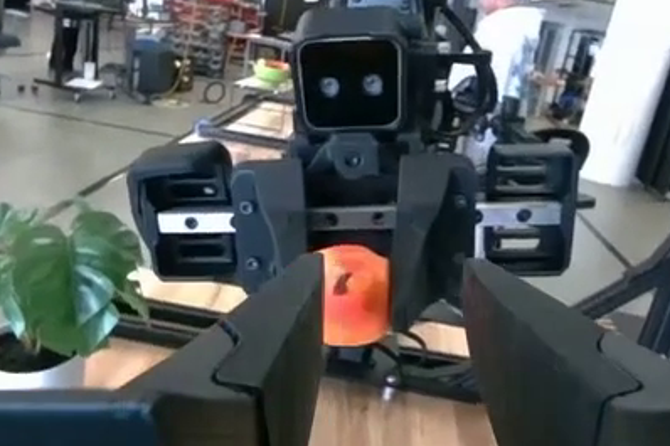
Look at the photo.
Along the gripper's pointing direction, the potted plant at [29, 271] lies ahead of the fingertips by 28.5 centimetres.
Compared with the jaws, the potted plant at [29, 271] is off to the left.
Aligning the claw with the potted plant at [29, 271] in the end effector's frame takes 26.2 centimetres left and 14.9 centimetres down.
